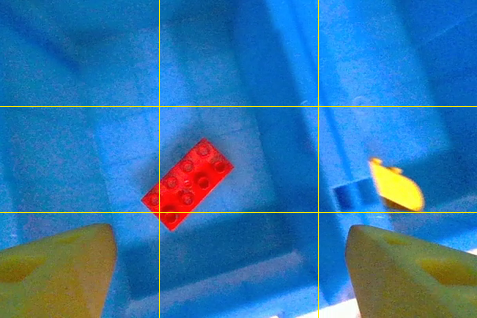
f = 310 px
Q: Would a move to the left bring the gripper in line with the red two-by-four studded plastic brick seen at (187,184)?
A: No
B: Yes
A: B
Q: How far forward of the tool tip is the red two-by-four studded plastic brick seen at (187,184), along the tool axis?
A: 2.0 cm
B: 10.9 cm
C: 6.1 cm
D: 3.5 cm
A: B
